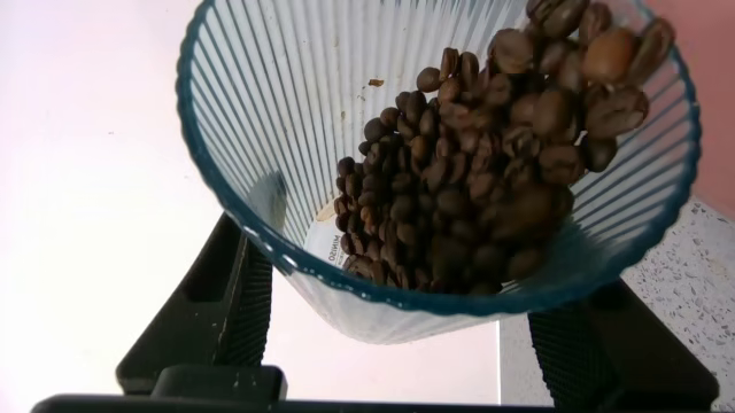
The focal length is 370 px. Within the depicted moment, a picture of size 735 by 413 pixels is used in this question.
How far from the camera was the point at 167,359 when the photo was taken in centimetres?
6.8

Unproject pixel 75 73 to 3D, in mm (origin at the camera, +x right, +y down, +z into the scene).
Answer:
(-291, -134, 374)

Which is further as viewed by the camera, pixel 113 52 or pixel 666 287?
pixel 113 52

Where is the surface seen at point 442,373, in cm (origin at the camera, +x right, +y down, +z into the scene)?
(12.6, 25.9, 56.7)

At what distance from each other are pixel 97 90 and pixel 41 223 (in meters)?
0.17

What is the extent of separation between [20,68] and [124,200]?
0.16m

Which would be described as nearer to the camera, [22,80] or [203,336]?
[203,336]

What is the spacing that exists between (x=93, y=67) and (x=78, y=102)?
41 mm

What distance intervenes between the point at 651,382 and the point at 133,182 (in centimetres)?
46.3

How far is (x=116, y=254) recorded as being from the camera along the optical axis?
43.0cm

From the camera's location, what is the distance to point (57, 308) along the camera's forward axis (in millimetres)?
440

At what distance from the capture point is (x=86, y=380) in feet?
1.55

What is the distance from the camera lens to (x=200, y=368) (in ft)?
0.21

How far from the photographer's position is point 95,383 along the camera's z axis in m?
0.48

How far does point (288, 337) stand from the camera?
50.9 centimetres

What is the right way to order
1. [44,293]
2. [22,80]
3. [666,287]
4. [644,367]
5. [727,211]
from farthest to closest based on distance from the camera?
1. [44,293]
2. [22,80]
3. [666,287]
4. [727,211]
5. [644,367]

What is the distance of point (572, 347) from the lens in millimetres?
85
